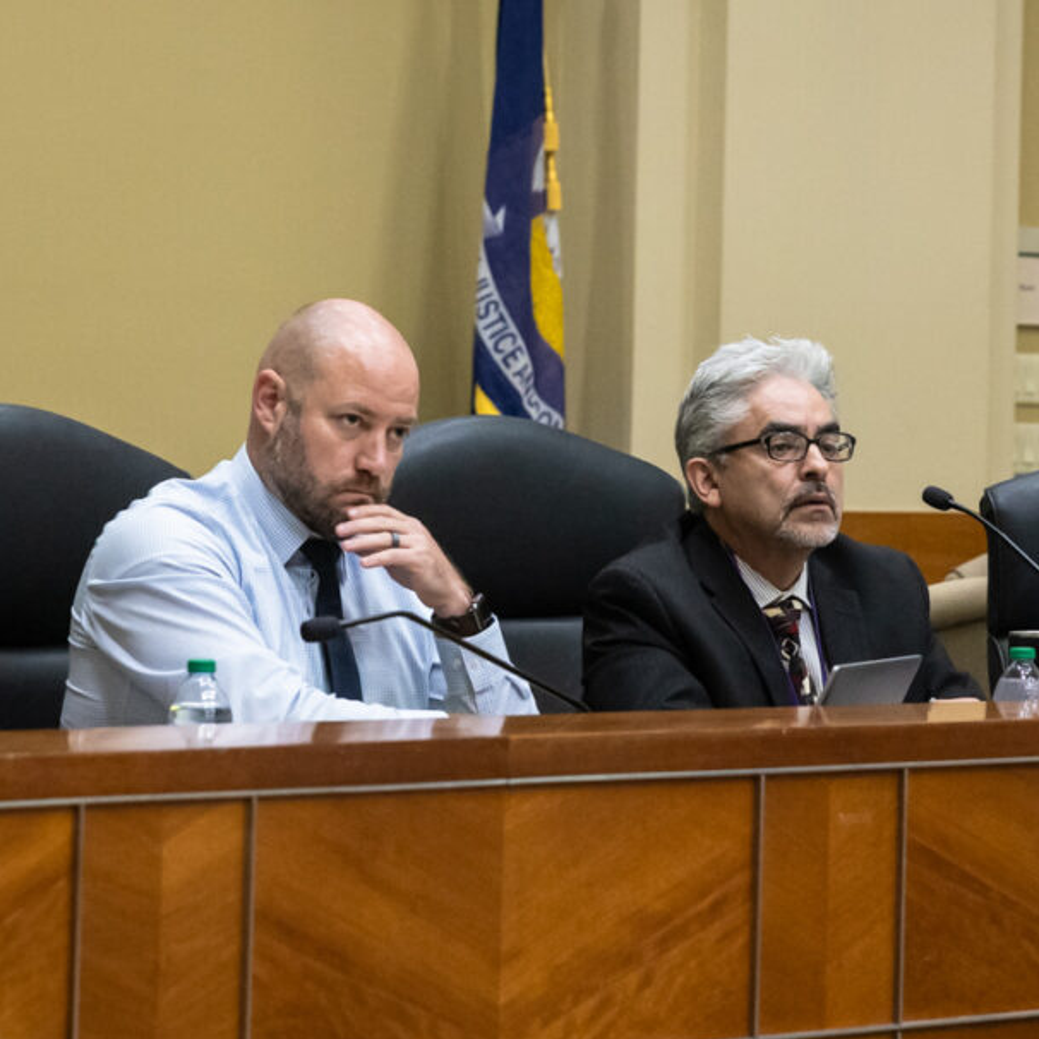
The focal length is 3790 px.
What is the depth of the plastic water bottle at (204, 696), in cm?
376.8
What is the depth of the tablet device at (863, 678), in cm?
364.1
